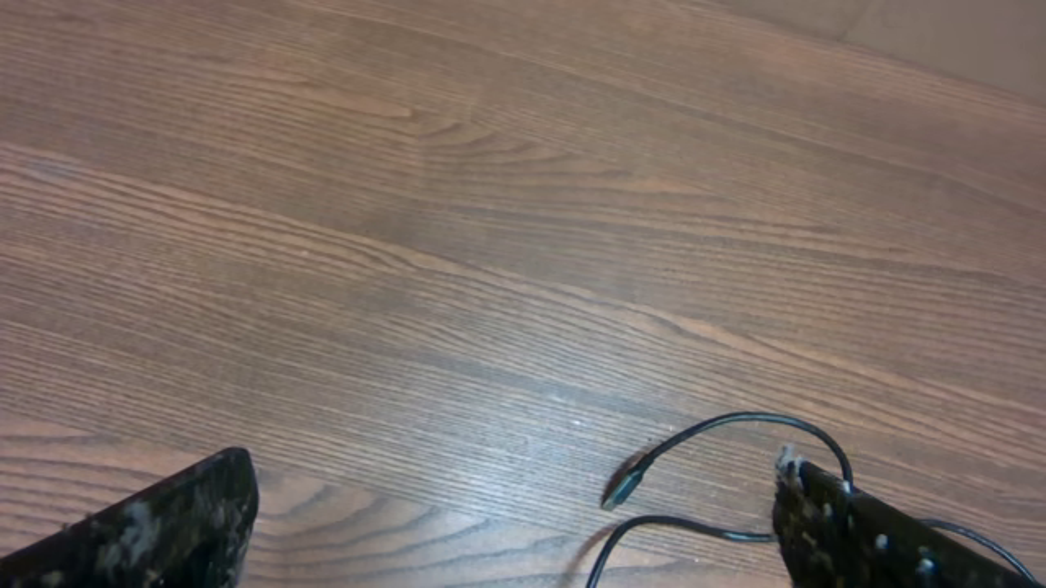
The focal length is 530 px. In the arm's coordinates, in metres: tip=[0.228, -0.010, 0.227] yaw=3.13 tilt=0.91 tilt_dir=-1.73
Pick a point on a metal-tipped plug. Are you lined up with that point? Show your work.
Metal-tipped plug: at (630, 481)
Spot straight below the gripper: (441, 524)
Offset right in the image ≈ 0.115 m
Offset up in the image ≈ 0.026 m
Image right, in the arm's axes = (cos(yaw), sin(yaw)) = (cos(3.13), sin(3.13)) = (-1.000, 0.012)
Image up, in the arm's axes = (-sin(yaw), cos(yaw)) = (-0.012, -1.000)
Move = offset right * image right + offset up * image up = 0.115 * (-1.000, 0.012) + 0.026 * (-0.012, -1.000) = (-0.115, -0.025) m
New position = tip + move = (0.228, -0.010) + (-0.115, -0.025) = (0.113, -0.035) m
Distance to move = sqrt((-0.115)^2 + (-0.025)^2) = 0.118 m
Lined up (within 0.02 m)? 0.118 >= 0.02, so no
